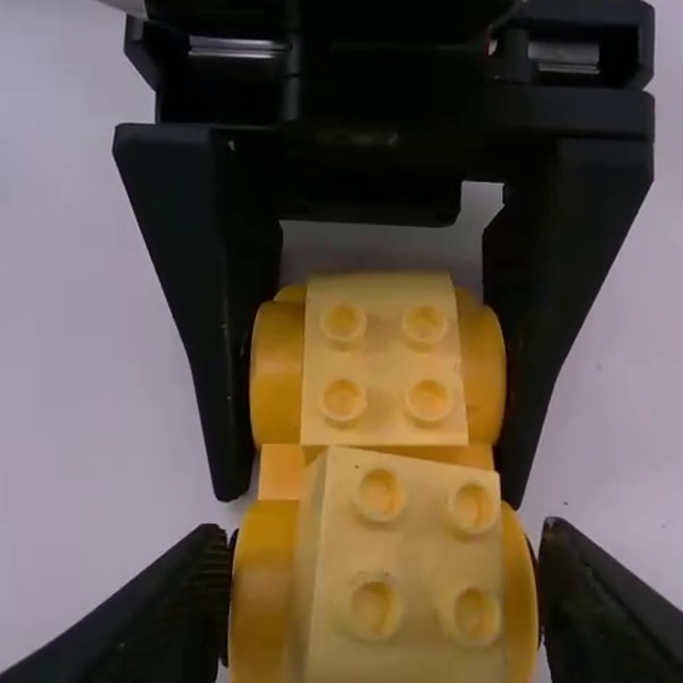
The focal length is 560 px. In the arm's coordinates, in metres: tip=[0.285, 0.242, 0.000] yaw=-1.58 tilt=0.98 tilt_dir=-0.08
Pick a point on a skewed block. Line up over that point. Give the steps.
Skewed block: pixel (406, 571)
Spot straight below the gripper: (382, 552)
Gap right in the picture ≈ 0.003 m
Gap up in the picture ≈ -0.003 m
Picture right, in the arm's axes = (cos(yaw), sin(yaw)) = (cos(-1.58), sin(-1.58)) = (-0.009, -1.000)
Picture up, in the arm's axes = (-sin(yaw), cos(yaw)) = (1.000, -0.009)
Move = gap right · picture right + gap up · picture up = 0.003 · (-0.009, -1.000) + (-0.003) · (1.000, -0.009) = (-0.003, -0.003) m
Goal = tip + move = (0.285, 0.242) + (-0.003, -0.003) = (0.282, 0.239) m
Length of the move = √((-0.003)² + (-0.003)²) = 0.004 m
Already lined up (within 0.02 m)? 0.004 < 0.02, so yes
